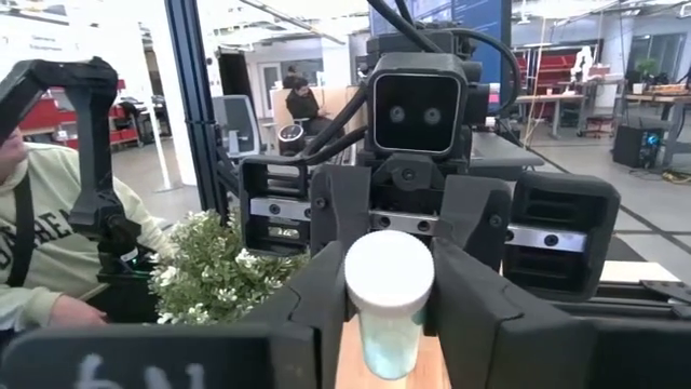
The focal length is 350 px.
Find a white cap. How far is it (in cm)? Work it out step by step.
Location: (390, 260)
Edge pixels: (389, 230), (389, 316)
Span in pixels = 316 − 230 = 86 px
Actual span ≈ 2.6 cm
Distance = focal length × actual span ÷ span in pixels = 350 × 2.6 ÷ 86 = 10.6 cm
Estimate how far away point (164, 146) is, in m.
4.934
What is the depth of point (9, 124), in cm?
47.5
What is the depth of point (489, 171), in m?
0.863
